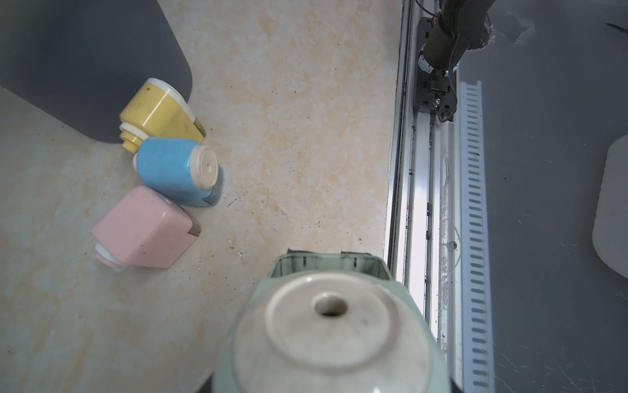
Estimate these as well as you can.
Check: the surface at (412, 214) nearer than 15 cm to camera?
No
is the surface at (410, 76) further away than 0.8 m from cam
No
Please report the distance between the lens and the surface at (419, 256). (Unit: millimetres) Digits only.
299
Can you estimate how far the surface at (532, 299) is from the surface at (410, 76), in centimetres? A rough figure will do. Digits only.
36
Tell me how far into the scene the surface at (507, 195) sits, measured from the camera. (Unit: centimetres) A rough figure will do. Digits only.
33
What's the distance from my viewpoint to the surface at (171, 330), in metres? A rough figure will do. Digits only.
0.26
